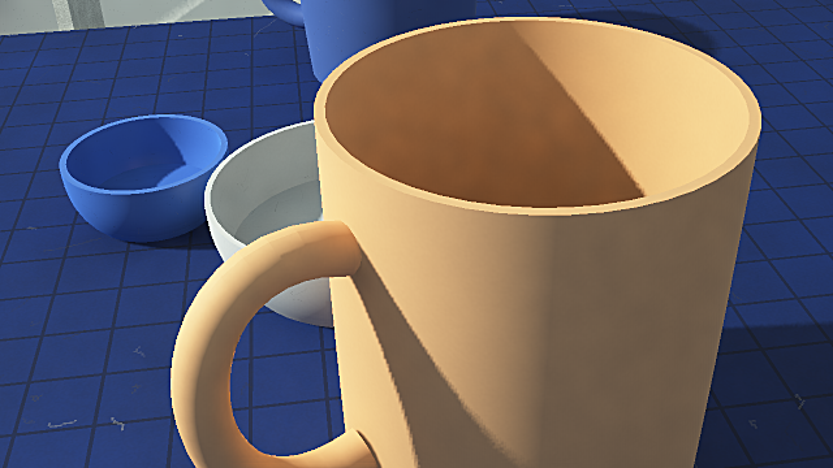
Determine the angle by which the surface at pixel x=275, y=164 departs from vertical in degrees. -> 11 deg
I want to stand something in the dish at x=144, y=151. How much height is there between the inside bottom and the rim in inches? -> 0.6 inches
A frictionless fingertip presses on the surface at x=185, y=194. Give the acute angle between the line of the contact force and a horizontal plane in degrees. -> 2 deg
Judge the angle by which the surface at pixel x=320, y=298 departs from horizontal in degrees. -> 79 deg
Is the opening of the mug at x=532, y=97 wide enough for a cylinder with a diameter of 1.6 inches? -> yes
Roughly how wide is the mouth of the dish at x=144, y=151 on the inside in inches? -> 1.9 inches
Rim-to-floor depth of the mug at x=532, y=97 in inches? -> 3.4 inches
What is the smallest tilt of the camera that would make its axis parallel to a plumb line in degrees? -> 56 deg
